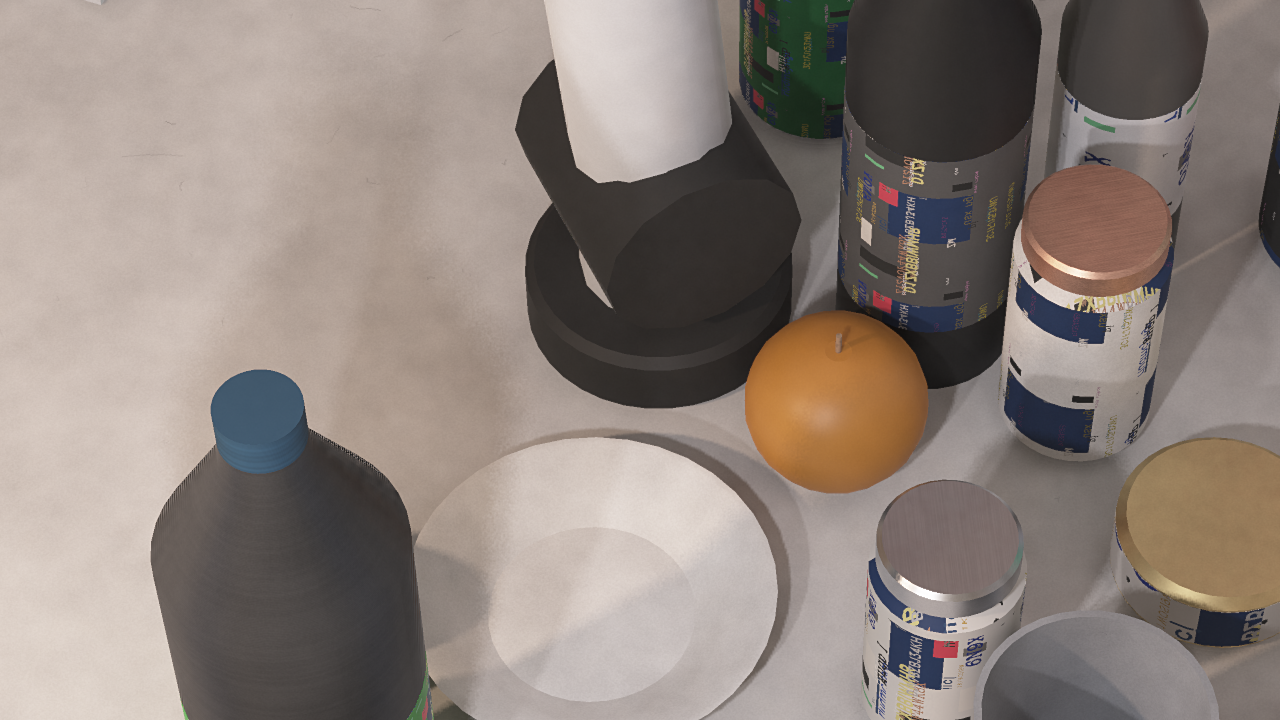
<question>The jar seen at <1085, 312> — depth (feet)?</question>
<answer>4.7 ft</answer>
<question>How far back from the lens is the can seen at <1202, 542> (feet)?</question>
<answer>4.8 ft</answer>
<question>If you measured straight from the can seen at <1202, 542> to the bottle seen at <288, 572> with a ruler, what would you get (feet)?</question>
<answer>1.4 ft</answer>
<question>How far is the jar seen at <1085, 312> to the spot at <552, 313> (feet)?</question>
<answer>0.8 ft</answer>
